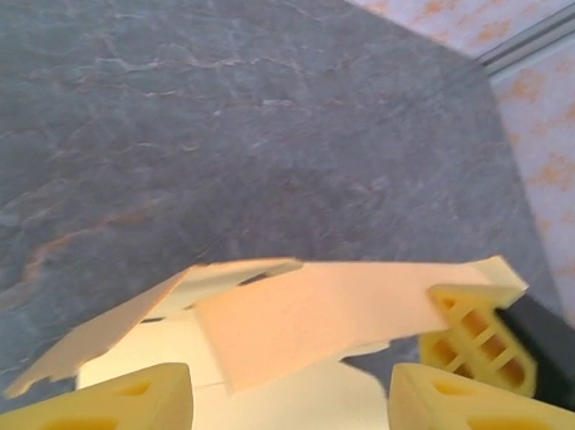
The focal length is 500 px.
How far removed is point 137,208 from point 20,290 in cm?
8.0

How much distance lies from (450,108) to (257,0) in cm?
30.5

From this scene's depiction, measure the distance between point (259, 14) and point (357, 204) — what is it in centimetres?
18.8

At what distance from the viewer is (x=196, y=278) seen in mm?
165

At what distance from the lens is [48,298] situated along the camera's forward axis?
24.7cm

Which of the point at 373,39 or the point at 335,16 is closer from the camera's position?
the point at 335,16

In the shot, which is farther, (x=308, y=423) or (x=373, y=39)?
(x=373, y=39)

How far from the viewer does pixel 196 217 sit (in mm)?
321

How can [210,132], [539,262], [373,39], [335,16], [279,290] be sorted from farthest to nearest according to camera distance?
[539,262]
[373,39]
[335,16]
[210,132]
[279,290]

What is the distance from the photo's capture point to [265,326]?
0.17 m

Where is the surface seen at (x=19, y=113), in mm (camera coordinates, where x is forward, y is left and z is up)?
(265, 146, 55)

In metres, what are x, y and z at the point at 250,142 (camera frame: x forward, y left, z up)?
(0.374, 0.028, 0.055)

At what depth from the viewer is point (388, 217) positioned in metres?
0.46

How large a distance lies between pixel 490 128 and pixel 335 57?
311mm

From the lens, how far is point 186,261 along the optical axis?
0.31 m

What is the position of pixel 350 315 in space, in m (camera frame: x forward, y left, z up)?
(0.183, -0.023, -0.037)

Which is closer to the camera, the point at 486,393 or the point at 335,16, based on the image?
the point at 486,393

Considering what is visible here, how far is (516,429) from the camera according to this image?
0.07 meters

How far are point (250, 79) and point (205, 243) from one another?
150 millimetres

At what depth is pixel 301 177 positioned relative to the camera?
400 millimetres

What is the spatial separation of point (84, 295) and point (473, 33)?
2.160 feet

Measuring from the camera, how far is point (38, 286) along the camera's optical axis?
24.6 centimetres

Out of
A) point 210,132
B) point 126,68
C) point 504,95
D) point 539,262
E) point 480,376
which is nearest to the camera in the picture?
point 480,376
